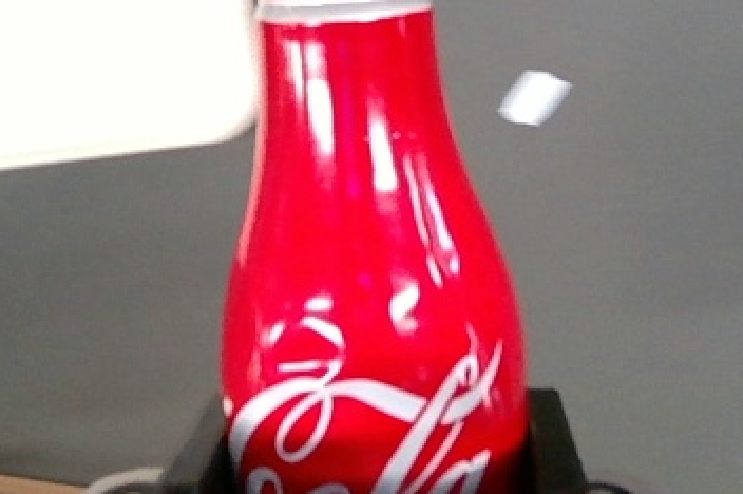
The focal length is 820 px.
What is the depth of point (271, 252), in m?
0.12
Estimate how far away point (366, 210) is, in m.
0.11
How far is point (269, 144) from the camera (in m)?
0.12
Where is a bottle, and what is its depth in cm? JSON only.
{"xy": [372, 353], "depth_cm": 11.3}
